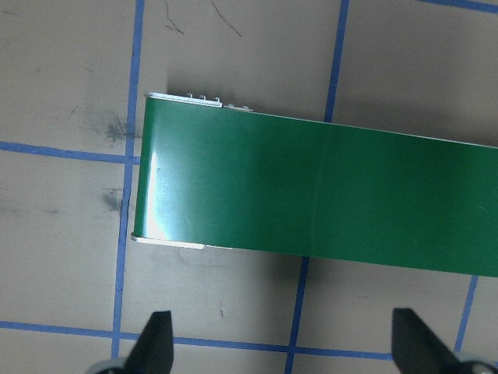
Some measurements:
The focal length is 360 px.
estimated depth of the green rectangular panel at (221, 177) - 39.0 cm
